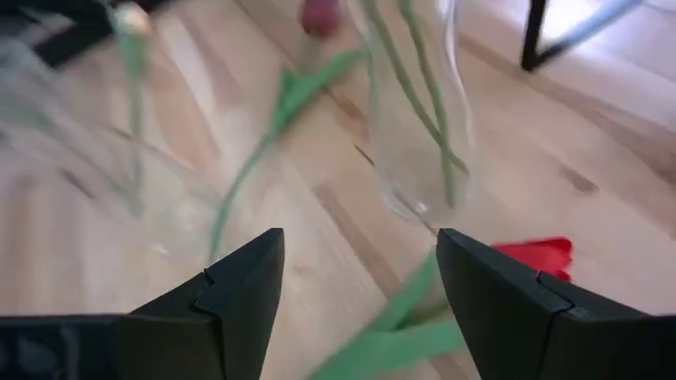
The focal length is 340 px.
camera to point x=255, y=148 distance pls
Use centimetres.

About 28.1 cm.

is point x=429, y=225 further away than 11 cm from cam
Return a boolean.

True

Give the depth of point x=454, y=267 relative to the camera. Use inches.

About 3.7 in.

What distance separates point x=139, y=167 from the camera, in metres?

About 0.307 m.

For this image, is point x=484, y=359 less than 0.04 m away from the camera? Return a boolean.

False

